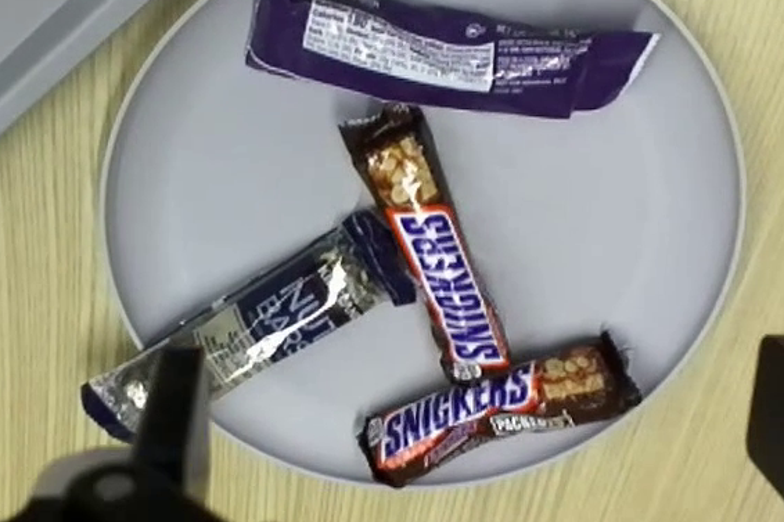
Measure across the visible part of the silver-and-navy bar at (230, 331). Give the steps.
Real size ≈ 15.7 cm
Edge pixels: (83, 403), (397, 250)
Size in the image = √((397 − 83)² + (403 − 250)²) = 349 px
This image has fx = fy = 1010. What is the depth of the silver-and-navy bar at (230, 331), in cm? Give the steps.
Depth = focal length × real size / size in the image = 1010 × 15.7 / 349 = 45.4 cm
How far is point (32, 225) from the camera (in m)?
0.45
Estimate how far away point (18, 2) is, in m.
0.40
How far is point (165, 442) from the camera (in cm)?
12.6
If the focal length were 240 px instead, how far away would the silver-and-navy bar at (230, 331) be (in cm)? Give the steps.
Depth = focal length × real size / size in the image = 240 × 15.7 / 349 = 10.8 cm
